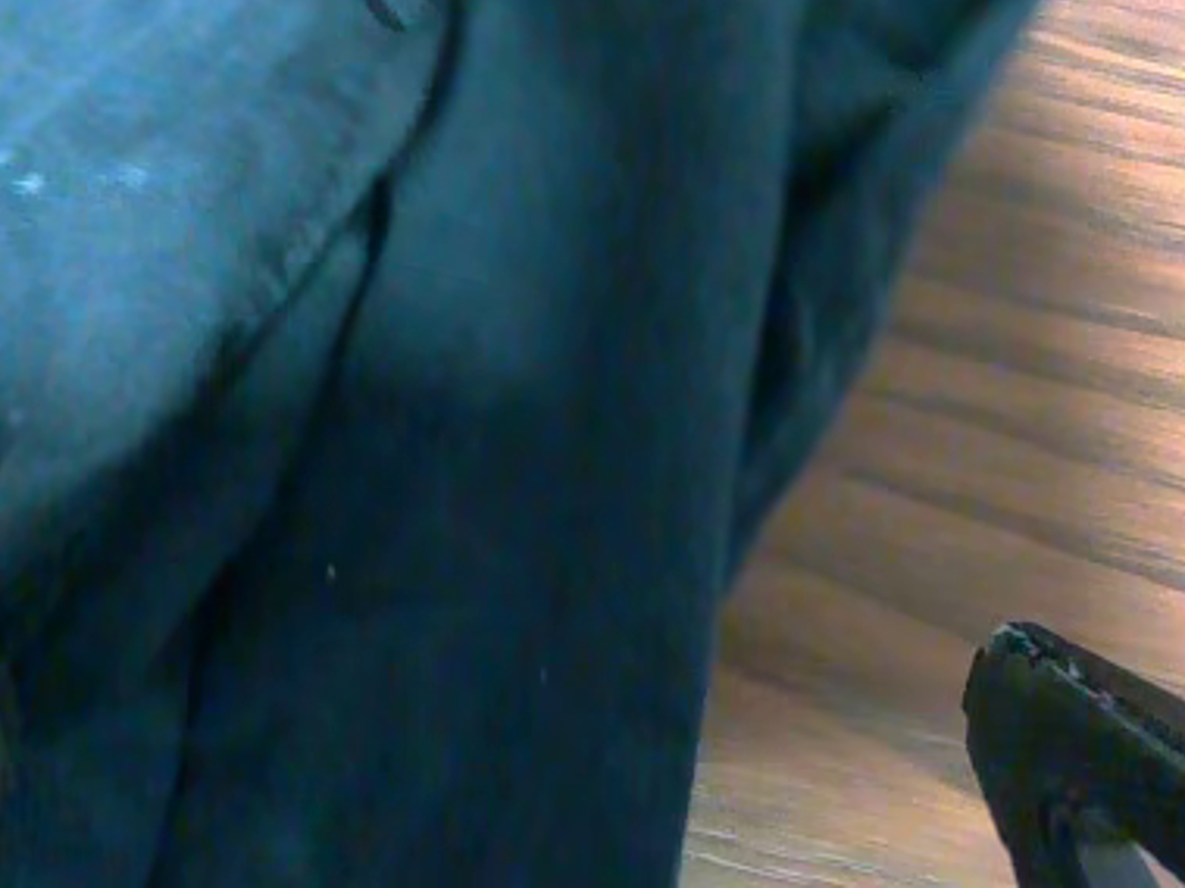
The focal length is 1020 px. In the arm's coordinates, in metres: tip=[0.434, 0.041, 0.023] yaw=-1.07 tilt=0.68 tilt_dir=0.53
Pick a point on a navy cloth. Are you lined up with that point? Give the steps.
Navy cloth: pixel (214, 170)
Where the gripper would land, going straight down: (492, 653)
Gap right in the image ≈ -0.040 m
Gap up in the image ≈ 0.065 m
Image right, in the arm's axes = (cos(yaw), sin(yaw)) = (cos(-1.07), sin(-1.07)) = (0.480, -0.877)
Image up, in the arm's axes = (-sin(yaw), cos(yaw)) = (0.877, 0.480)
Move = gap right * image right + gap up * image up = -0.040 * (0.480, -0.877) + 0.065 * (0.877, 0.480) = (0.038, 0.066) m
Target = tip + move = (0.434, 0.041) + (0.038, 0.066) = (0.472, 0.107) m
Length of the move = sqrt(0.038^2 + 0.066^2) = 0.076 m
Lined up (within 0.02 m)? 0.076 >= 0.02, so no
